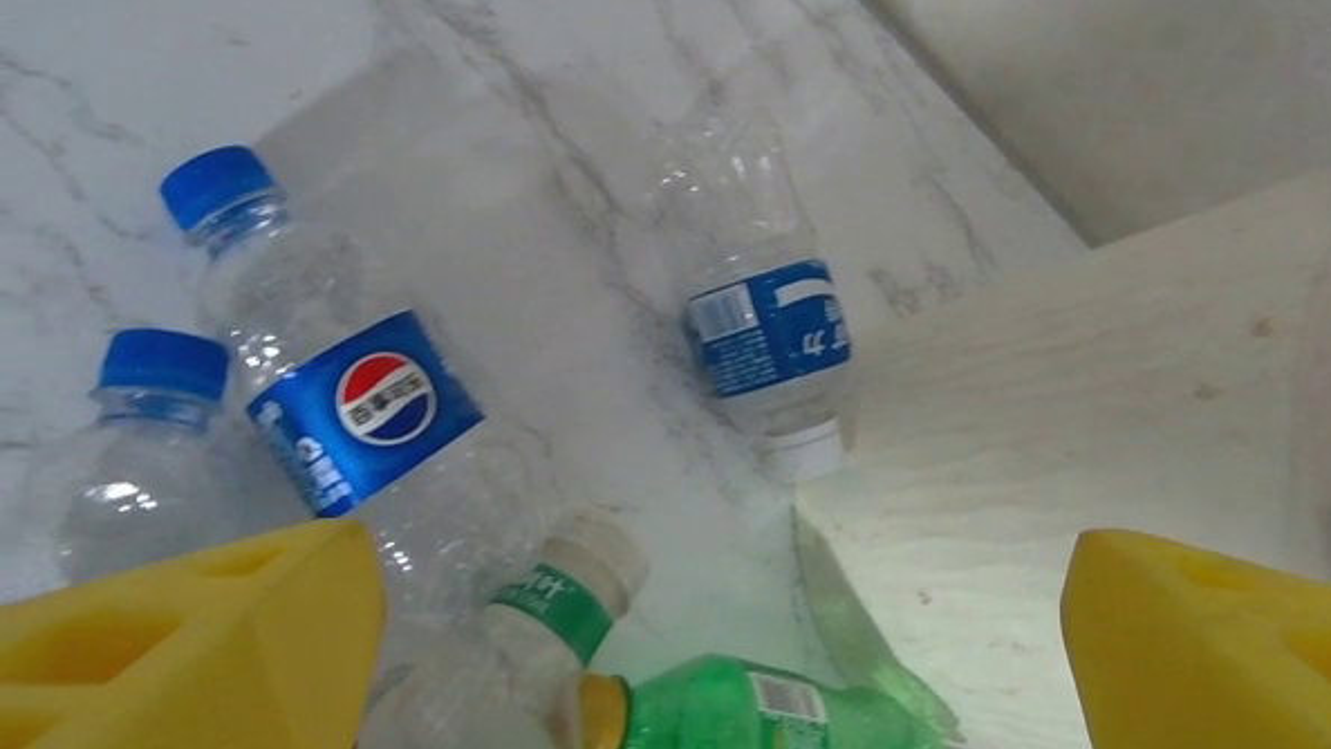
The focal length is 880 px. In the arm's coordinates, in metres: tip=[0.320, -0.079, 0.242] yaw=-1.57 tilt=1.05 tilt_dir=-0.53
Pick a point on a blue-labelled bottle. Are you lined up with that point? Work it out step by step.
Blue-labelled bottle: at (131, 492)
Where the gripper would land if lowered vertically: (219, 577)
Offset right in the image ≈ -0.029 m
Offset up in the image ≈ 0.022 m
Image right, in the arm's axes = (cos(yaw), sin(yaw)) = (cos(-1.57), sin(-1.57)) = (0.001, -1.000)
Image up, in the arm's axes = (-sin(yaw), cos(yaw)) = (1.000, 0.001)
Move = offset right · image right + offset up · image up = -0.029 · (0.001, -1.000) + 0.022 · (1.000, 0.001) = (0.022, 0.029) m
Target = tip + move = (0.320, -0.079) + (0.022, 0.029) = (0.342, -0.050) m
Length of the move = √(0.022² + 0.029²) = 0.036 m
Lined up (within 0.02 m)? 0.036 ≥ 0.02, so no
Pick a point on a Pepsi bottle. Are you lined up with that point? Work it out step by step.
Pepsi bottle: at (382, 436)
Where the gripper would land if lowered vertically: (219, 577)
Offset right in the image ≈ 0.022 m
Offset up in the image ≈ 0.038 m
Image right, in the arm's axes = (cos(yaw), sin(yaw)) = (cos(-1.57), sin(-1.57)) = (0.001, -1.000)
Image up, in the arm's axes = (-sin(yaw), cos(yaw)) = (1.000, 0.001)
Move = offset right · image right + offset up · image up = 0.022 · (0.001, -1.000) + 0.038 · (1.000, 0.001) = (0.038, -0.022) m
Target = tip + move = (0.320, -0.079) + (0.038, -0.022) = (0.358, -0.101) m
Length of the move = √(0.038² + (-0.022)²) = 0.044 m
Lined up (within 0.02 m)? 0.044 ≥ 0.02, so no
